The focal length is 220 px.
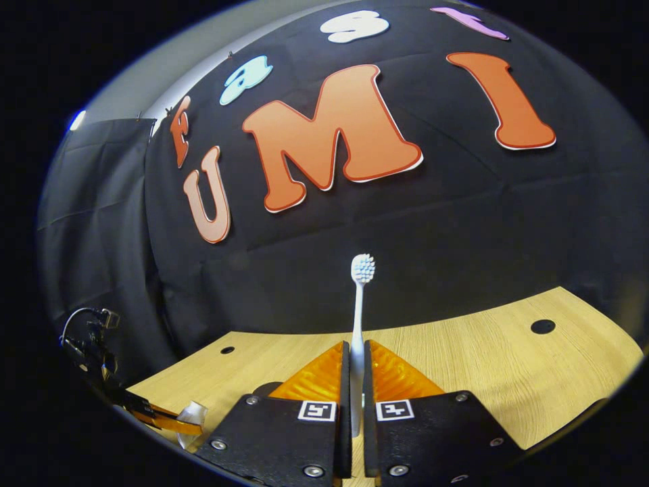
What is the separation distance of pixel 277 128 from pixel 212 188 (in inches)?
11.13

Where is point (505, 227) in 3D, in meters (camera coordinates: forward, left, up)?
(0.307, -0.340, 0.038)

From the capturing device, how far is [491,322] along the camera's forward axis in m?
0.336

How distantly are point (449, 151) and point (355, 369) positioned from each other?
395 mm

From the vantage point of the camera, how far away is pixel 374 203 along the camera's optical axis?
0.398 meters

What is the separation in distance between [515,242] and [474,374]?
0.295 m

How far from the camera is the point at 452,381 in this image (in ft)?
0.750

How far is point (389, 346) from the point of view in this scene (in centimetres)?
41.3

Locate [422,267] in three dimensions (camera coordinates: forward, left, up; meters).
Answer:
(0.404, -0.197, -0.055)

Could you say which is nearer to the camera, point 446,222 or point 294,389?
point 294,389

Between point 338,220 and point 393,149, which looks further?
point 338,220

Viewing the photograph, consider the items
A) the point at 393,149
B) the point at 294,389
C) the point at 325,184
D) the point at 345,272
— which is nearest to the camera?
the point at 294,389

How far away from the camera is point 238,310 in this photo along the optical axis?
68.0 centimetres

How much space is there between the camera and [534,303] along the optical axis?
0.303m

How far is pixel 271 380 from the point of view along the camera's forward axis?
0.370m

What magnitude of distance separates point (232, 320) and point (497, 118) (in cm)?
100.6

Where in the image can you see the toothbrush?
(360, 304)

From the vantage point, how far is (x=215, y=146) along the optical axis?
1.728ft
